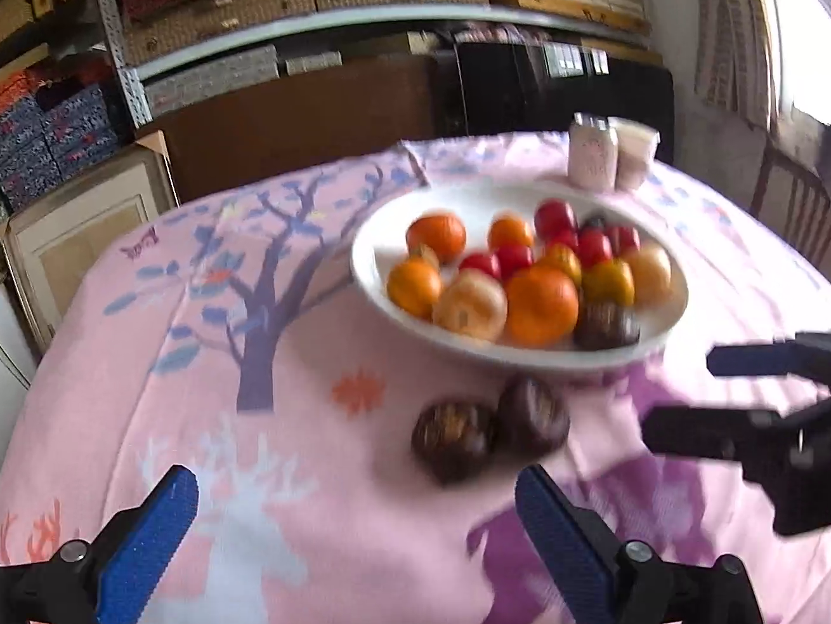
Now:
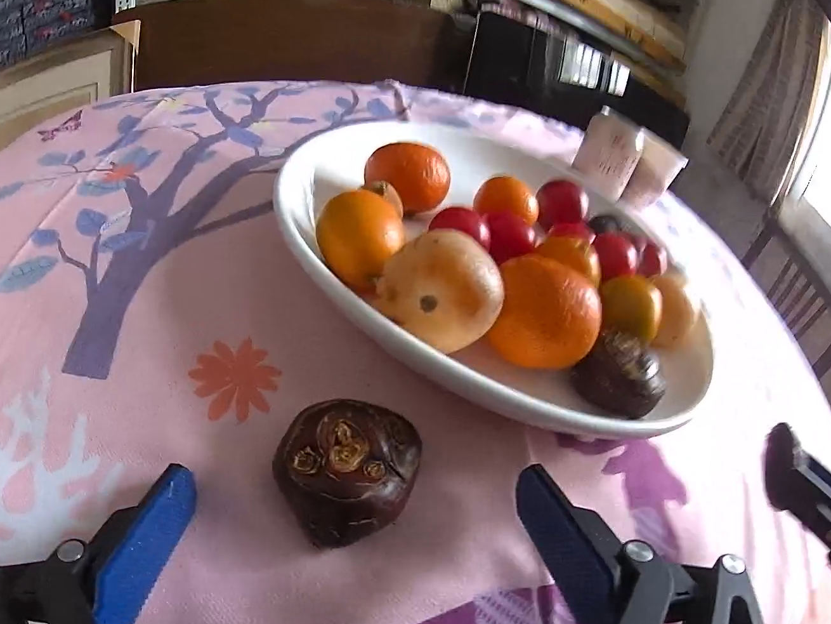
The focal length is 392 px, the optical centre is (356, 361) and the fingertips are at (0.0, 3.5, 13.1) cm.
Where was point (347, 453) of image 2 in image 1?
[454, 426]
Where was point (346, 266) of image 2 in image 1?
[412, 308]
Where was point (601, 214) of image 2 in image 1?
[589, 215]
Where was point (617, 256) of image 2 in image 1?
[594, 249]
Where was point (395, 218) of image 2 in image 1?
[434, 274]
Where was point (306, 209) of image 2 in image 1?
[376, 278]
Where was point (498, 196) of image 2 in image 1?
[501, 233]
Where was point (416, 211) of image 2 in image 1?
[447, 261]
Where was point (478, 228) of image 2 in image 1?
[489, 262]
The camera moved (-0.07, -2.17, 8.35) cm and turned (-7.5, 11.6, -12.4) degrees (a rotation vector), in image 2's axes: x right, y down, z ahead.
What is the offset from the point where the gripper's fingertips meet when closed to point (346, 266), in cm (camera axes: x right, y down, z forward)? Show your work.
Same point in image 1: (412, 308)
Lens distortion: small
With the camera's turn undone = (412, 308) rotated by (7.5, -11.6, 12.4) degrees = (349, 261)
Disparity in y = 261 - 266 = -5 px, too small to triangulate
Estimated depth: about 13.8 cm
Right of the camera = (x - centre x) * depth / focal length = (346 - 356) * 13.8 / 392 = -0.4 cm
Down from the camera = (y - centre y) * depth / focal length = (266 - 361) * 13.8 / 392 = -3.3 cm
Offset = (right, down, depth) - fingertips = (-0.4, -3.3, 13.8) - (0.0, 3.5, 13.1) = (-0.4, -6.8, 0.7) cm
Between the fingers? no
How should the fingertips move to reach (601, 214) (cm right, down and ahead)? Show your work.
Same point in image 1: (589, 215)
Lens distortion: too large to triangulate
Estimated depth: about 22.0 cm
Right of the camera: about 17.2 cm
Down from the camera: about -10.2 cm
Offset = (right, down, depth) - fingertips = (17.2, -10.2, 22.0) - (0.0, 3.5, 13.1) = (17.2, -13.7, 8.9) cm
Between the fingers? no
